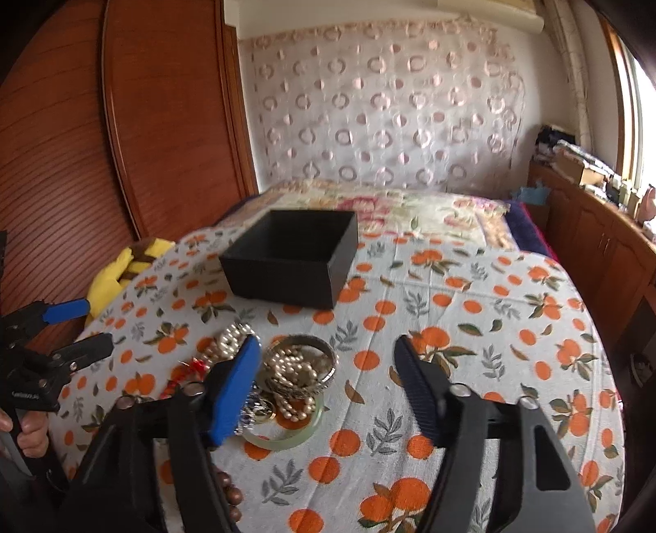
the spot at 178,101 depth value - 76 centimeters
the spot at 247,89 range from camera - 177 centimeters
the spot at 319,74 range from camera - 158 centimeters
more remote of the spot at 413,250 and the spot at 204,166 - the spot at 204,166
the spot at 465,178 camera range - 174 centimeters
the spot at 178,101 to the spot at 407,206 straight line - 119 centimeters
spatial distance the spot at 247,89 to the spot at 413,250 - 238 centimeters
